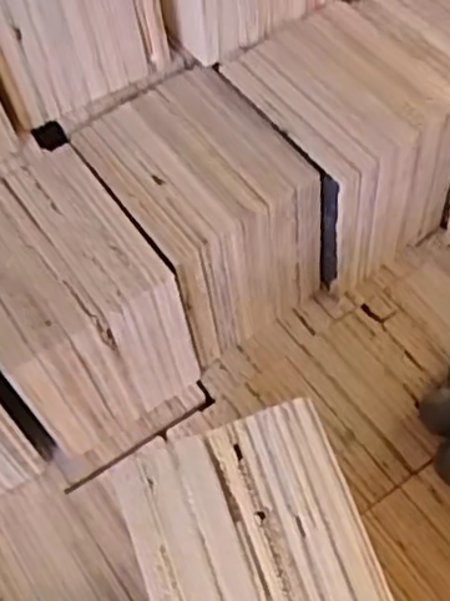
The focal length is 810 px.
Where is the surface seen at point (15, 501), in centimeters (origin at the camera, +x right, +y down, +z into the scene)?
(-10.1, 9.8, 39.1)

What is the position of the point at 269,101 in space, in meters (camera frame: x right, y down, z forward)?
(0.021, -0.089, 0.389)

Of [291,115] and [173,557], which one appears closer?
[173,557]

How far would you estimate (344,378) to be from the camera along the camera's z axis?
410 millimetres

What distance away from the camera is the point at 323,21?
41.8 centimetres

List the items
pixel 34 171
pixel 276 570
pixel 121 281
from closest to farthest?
pixel 276 570, pixel 121 281, pixel 34 171

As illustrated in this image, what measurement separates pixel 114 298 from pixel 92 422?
0.08m

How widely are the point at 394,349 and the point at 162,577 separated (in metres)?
0.20

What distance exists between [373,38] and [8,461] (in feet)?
0.87

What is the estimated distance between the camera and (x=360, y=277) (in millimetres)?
444

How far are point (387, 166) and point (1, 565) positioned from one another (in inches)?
10.04

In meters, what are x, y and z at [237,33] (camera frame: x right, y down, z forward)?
(0.007, -0.121, 0.399)

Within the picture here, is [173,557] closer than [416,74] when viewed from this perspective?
Yes

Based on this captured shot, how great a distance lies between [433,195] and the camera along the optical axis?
0.42 m

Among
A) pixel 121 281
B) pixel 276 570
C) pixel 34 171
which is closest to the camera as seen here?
pixel 276 570

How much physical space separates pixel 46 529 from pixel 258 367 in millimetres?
132

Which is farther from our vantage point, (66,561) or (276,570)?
(66,561)

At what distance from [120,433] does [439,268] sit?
0.19 meters

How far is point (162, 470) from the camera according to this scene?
29.1 cm

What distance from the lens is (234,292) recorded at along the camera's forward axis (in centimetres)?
39.0

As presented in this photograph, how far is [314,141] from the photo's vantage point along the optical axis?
1.225 feet

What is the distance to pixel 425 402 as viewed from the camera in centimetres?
38.9

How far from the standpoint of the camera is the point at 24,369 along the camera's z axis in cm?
33.0
